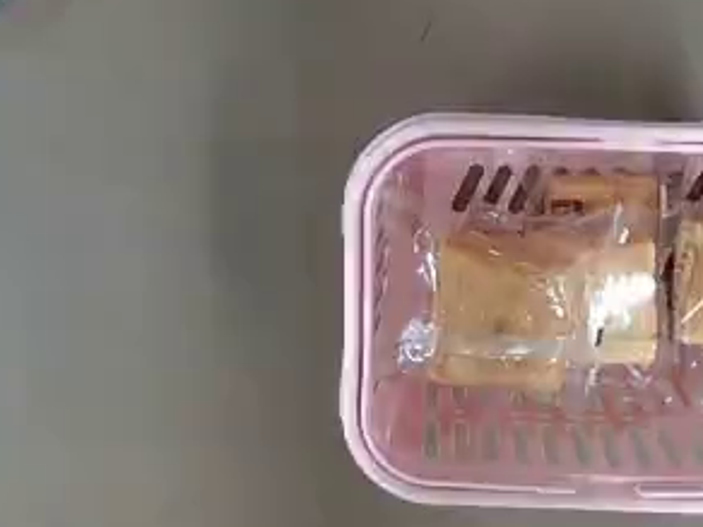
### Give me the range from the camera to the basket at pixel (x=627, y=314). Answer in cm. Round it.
49 cm or so.

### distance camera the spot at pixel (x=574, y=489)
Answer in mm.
Roughly 479 mm.

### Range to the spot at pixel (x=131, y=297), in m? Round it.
It's about 0.64 m away.

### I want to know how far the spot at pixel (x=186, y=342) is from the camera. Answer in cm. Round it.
Approximately 64 cm.

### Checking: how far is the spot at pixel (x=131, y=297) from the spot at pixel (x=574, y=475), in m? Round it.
Around 0.31 m, point to point.

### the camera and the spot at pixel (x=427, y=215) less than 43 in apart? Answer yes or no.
Yes

